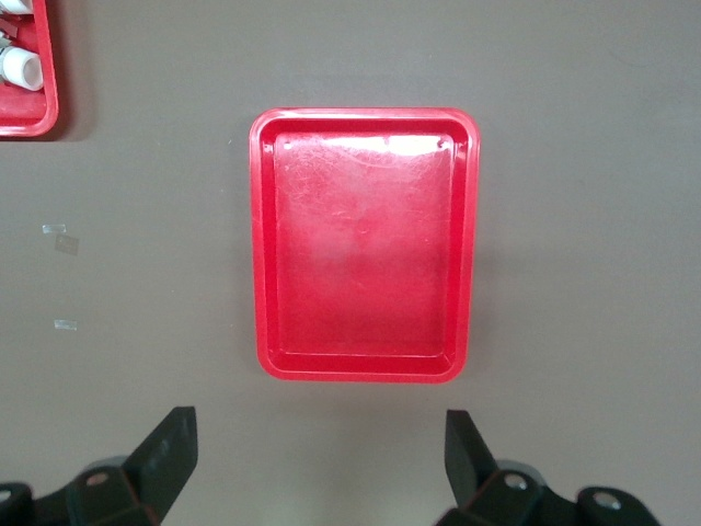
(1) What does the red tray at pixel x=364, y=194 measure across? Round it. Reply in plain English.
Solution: The red tray at pixel x=364, y=194: about 26 centimetres.
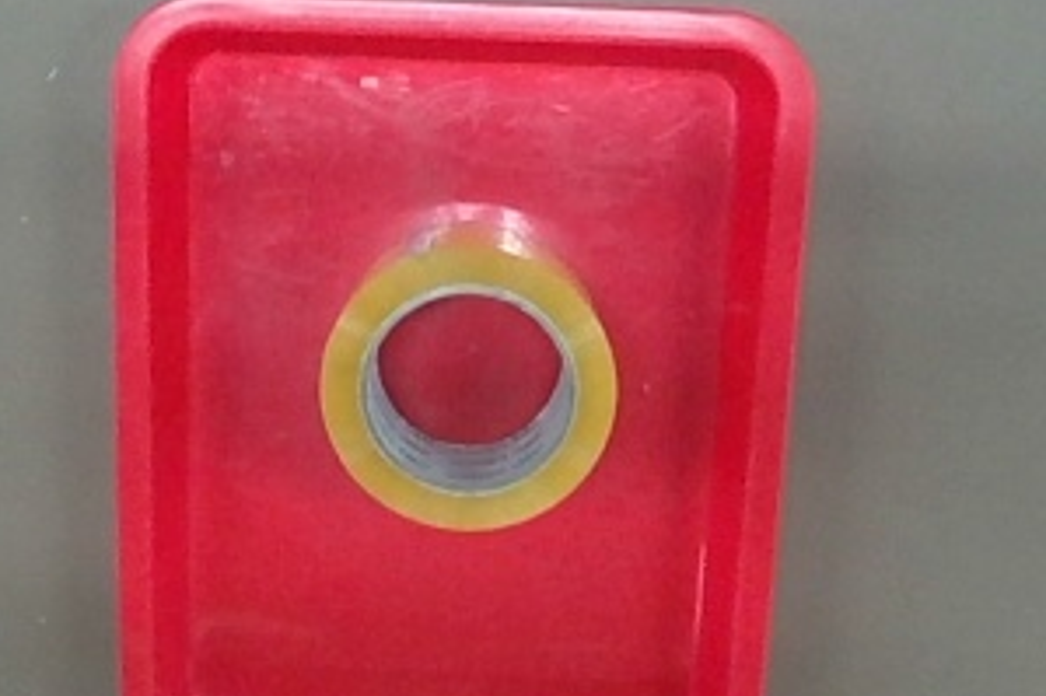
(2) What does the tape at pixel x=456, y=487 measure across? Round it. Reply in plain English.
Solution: The tape at pixel x=456, y=487: about 11 centimetres.
